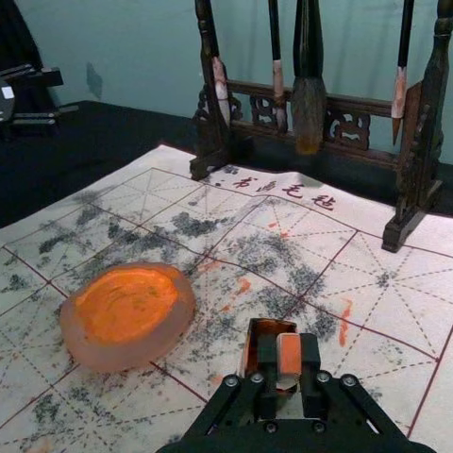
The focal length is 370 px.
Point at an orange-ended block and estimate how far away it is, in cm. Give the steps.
Location: (287, 342)
Endpoints: (288, 333), (288, 387)
Apparent size = 387 - 333 = 54 px
Physical size ≈ 2.2 cm
Depth = focal length * physical size / apparent size = 370 * 2.2 / 54 = 15.1 cm
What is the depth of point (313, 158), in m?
0.46
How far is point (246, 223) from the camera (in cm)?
35.5
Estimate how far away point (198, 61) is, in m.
0.58
